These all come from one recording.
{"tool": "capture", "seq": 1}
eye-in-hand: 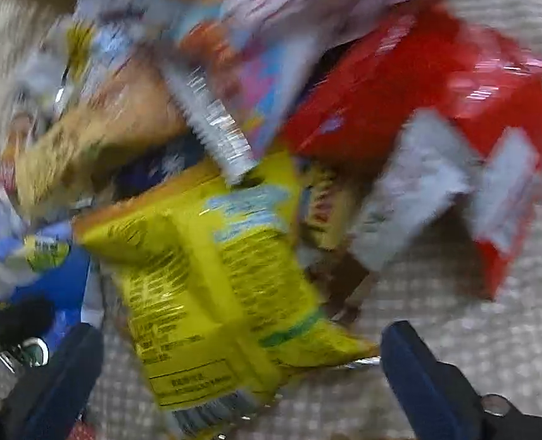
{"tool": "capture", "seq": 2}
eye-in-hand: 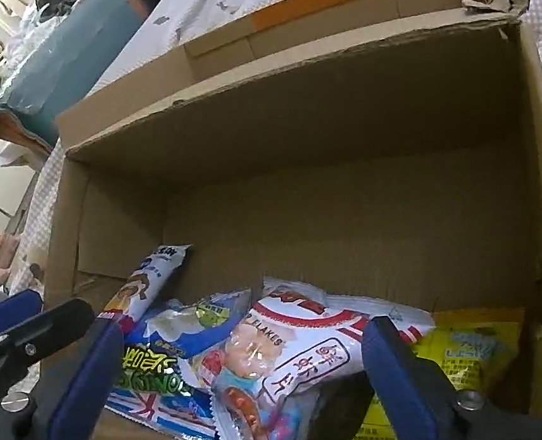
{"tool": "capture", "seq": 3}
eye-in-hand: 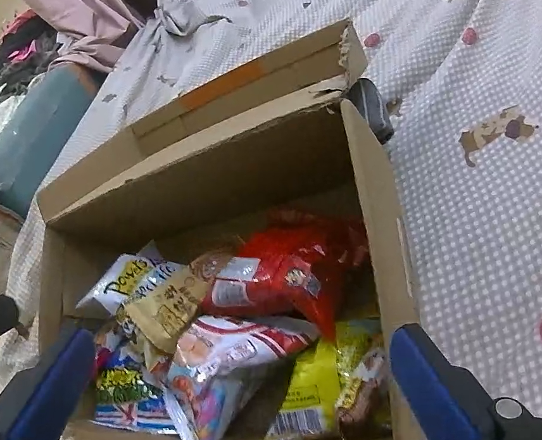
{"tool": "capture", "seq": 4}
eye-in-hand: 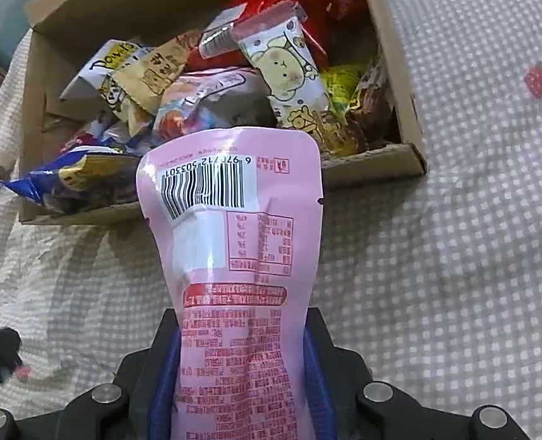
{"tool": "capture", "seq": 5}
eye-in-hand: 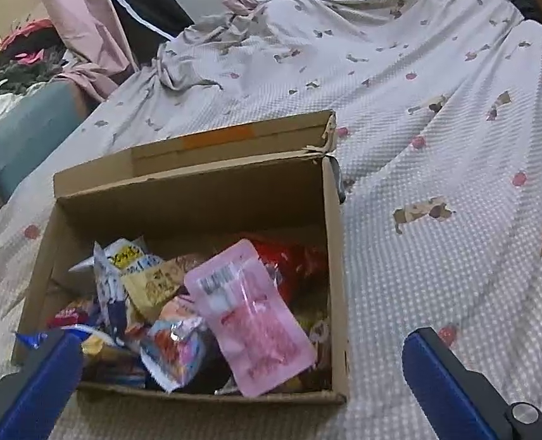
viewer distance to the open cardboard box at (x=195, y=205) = 36.7 cm
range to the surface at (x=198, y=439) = 27.6 cm
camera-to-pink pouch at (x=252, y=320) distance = 27.1 cm
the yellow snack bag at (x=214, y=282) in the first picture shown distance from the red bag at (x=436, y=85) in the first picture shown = 9.0 cm
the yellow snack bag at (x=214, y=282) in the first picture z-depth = 11.4 cm
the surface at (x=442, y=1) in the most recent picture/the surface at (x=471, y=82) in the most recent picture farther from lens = the surface at (x=442, y=1) in the most recent picture
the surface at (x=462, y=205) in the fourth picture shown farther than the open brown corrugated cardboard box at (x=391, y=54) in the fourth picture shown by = 3.7 cm
